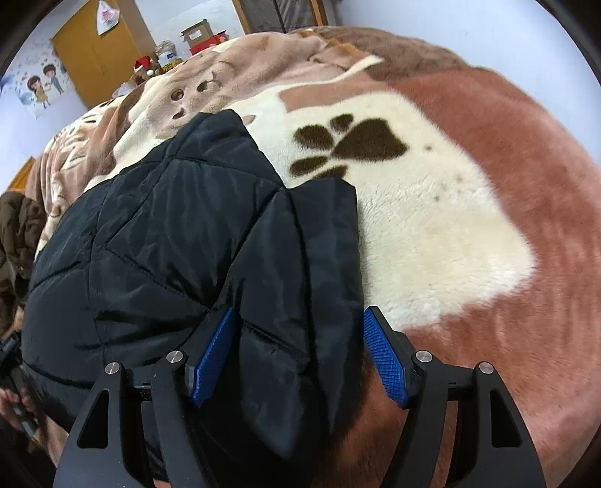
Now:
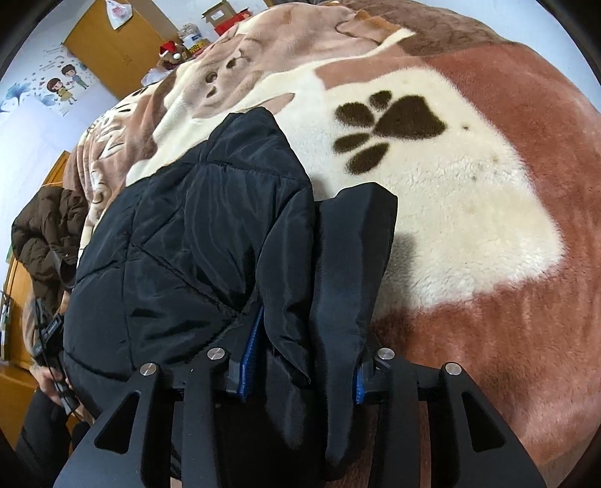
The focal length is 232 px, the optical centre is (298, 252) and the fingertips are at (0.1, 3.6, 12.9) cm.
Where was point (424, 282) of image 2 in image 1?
[385, 307]
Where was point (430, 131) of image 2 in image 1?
[391, 153]
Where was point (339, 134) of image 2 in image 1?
[297, 157]
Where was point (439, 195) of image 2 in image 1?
[399, 218]
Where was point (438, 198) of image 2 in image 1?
[398, 221]
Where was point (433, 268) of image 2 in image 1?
[394, 293]
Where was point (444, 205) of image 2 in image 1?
[405, 228]
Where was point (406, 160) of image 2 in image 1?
[365, 182]
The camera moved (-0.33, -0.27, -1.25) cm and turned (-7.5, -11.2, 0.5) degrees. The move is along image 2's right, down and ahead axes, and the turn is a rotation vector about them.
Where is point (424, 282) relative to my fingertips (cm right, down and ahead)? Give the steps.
In image 1: (385, 307)
Lens distortion: too large to triangulate
Depth ≈ 13.6 cm
Right of the camera ≈ 8.3 cm
Down from the camera ≈ 2.0 cm
Offset = (right, down, depth) - fingertips = (8.3, 2.0, 13.6) - (0.1, 3.6, 12.9) = (8.2, -1.6, 0.7) cm
Would the fingertips close on that exact spot? no
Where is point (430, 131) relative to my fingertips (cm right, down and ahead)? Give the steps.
In image 1: (391, 153)
Lens distortion: too large to triangulate
Depth ≈ 15.8 cm
Right of the camera ≈ 11.5 cm
Down from the camera ≈ -10.5 cm
Offset = (right, down, depth) - fingertips = (11.5, -10.5, 15.8) - (0.1, 3.6, 12.9) = (11.4, -14.1, 2.9) cm
Would the fingertips close on that exact spot? no
